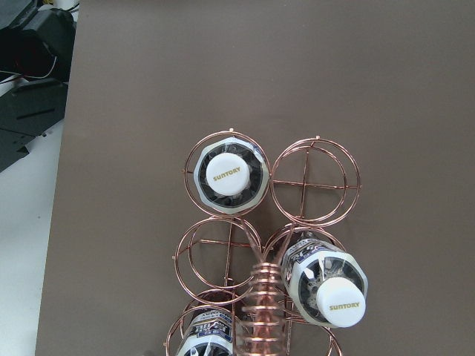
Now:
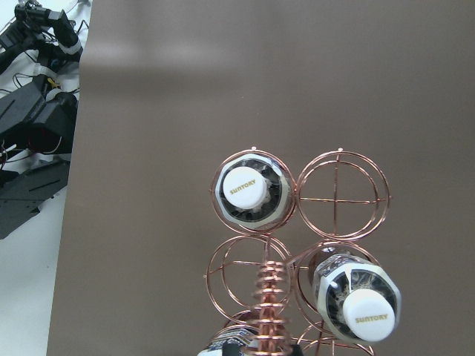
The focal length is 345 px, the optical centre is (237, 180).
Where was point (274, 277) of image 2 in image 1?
moved
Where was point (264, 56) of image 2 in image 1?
out of view
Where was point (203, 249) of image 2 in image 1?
hidden
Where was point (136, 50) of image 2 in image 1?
out of view
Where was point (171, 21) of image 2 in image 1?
out of view
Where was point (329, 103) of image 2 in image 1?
out of view
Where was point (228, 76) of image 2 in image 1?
out of view
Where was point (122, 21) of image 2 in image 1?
out of view
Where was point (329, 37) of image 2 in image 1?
out of view
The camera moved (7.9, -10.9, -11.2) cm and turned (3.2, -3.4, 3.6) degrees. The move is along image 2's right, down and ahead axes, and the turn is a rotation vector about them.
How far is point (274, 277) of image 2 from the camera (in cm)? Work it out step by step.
In image 1: it moved, so can't triangulate
Depth by eye ≈ 28.2 cm
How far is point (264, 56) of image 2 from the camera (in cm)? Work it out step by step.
In image 1: out of view, so can't triangulate
Depth by eye ≈ 58.1 cm
